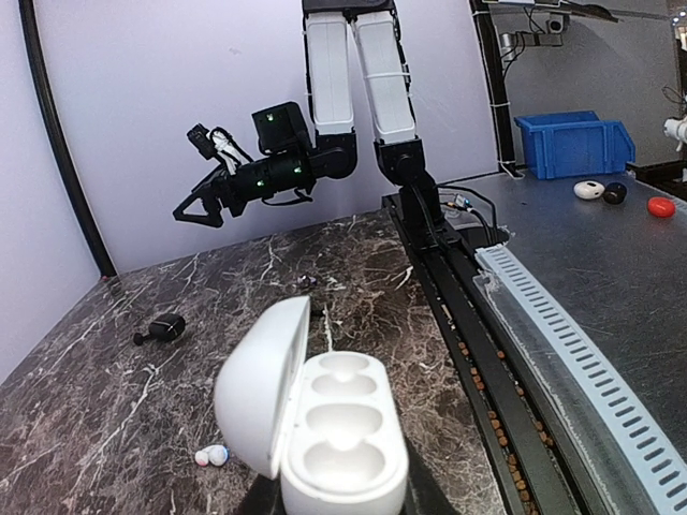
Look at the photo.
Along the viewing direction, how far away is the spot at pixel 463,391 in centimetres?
27.7 cm.

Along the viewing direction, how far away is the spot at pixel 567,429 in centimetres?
20.3 cm.

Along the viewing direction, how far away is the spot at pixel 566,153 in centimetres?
60.7 cm.

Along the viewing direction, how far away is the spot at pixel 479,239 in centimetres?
49.6 cm.

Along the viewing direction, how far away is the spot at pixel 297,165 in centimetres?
49.6 cm.

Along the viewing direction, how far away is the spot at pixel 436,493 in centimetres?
6.2 cm.

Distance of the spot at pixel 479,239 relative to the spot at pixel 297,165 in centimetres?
27.5 cm.

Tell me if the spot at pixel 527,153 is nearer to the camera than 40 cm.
No.

